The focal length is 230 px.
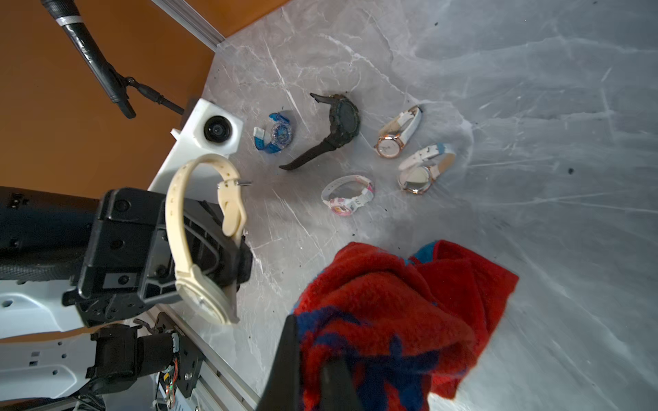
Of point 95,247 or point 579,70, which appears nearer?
point 95,247

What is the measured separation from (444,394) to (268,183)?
35.7 centimetres

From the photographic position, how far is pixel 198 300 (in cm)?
11.2

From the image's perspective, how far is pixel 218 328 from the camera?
410 millimetres

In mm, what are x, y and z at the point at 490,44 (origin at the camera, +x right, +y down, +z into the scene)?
(189, -163, 258)

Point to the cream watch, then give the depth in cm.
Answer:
(201, 298), 10.7 cm

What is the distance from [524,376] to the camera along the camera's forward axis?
0.183 m

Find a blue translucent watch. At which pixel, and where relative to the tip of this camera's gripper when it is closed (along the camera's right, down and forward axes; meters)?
(276,133), offset (-0.078, -0.157, 0.297)

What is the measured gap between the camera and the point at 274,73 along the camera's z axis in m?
0.505

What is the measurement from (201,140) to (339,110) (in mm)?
185

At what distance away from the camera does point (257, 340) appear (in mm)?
352

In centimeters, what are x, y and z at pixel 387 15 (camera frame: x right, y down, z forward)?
(10.2, -26.7, 35.6)

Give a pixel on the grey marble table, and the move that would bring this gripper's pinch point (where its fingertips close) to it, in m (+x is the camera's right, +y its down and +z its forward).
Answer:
(534, 106), offset (0.204, -0.136, 0.126)

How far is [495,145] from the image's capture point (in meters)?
0.232

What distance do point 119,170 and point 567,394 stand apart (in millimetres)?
860

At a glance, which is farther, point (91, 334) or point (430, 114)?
point (91, 334)

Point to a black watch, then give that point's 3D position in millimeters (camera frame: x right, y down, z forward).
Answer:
(342, 119), at (27, -99, 302)

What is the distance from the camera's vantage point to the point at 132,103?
0.615m

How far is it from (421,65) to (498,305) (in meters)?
0.271

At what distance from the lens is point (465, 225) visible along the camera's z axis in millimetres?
231

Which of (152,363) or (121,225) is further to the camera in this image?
(152,363)
